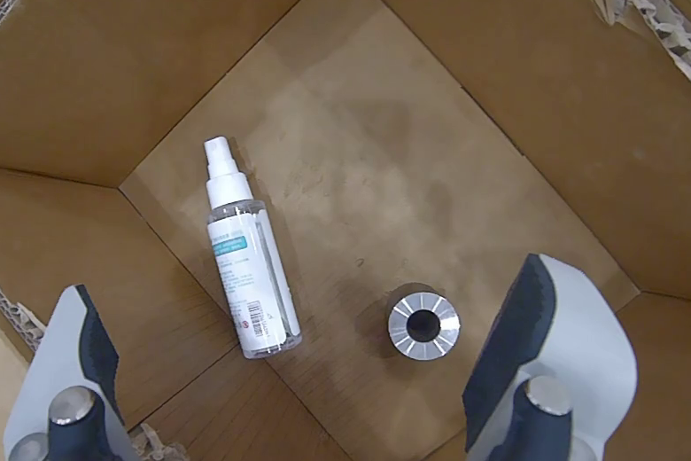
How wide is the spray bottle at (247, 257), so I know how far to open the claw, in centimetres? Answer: Something like 3.7 cm.
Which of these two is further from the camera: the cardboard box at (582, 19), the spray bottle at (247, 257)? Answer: The spray bottle is deeper.
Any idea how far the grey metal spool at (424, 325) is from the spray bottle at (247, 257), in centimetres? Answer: Roughly 11.0 cm.
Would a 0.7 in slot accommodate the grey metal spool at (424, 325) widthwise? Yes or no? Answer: no
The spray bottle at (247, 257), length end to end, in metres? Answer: It measures roughly 0.139 m.
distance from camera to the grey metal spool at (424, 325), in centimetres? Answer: The grey metal spool at (424, 325) sits about 24.0 cm away.
